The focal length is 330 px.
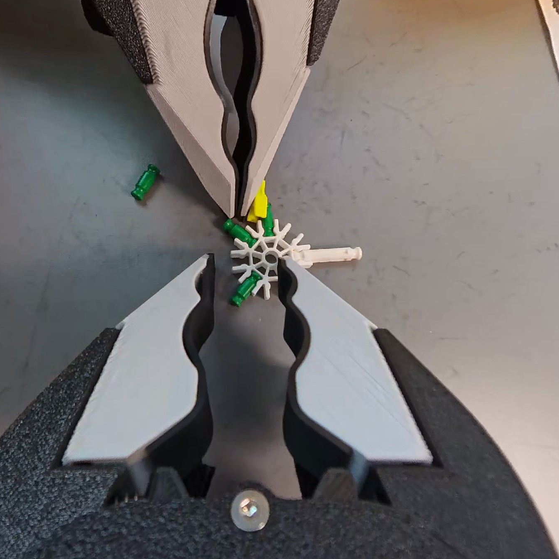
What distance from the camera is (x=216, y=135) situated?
12.6 centimetres

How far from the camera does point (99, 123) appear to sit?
0.541ft

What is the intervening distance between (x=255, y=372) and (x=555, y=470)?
0.142m

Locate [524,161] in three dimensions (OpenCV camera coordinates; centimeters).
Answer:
(13.0, -6.2, 19.8)

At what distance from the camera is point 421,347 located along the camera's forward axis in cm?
16.2

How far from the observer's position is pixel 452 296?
172 millimetres

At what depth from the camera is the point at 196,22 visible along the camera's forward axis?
4.11 inches

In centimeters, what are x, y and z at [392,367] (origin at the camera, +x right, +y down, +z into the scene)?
(2.7, 2.2, 8.5)

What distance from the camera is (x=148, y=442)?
0.201ft

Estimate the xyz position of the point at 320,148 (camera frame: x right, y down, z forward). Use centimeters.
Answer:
(2.0, -6.7, 18.1)

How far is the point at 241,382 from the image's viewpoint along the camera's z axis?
145mm

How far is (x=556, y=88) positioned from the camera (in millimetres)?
214

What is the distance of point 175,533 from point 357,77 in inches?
8.59

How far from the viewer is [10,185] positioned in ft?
0.490
